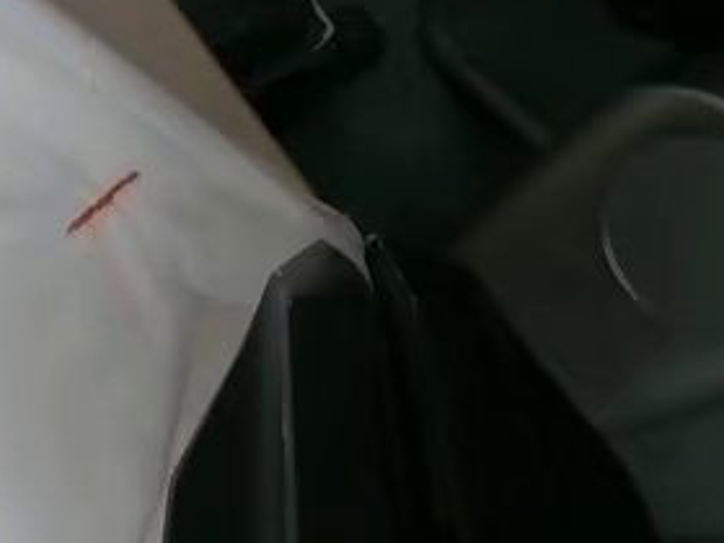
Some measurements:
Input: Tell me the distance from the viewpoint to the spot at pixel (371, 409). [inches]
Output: 2.8 inches
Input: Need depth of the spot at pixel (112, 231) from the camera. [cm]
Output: 12.3 centimeters
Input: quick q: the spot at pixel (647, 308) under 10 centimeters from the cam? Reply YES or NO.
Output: NO
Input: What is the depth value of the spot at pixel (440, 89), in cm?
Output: 86.1 centimeters
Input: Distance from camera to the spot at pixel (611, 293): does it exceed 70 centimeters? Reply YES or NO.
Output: NO
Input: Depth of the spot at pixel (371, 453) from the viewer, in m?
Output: 0.069 meters
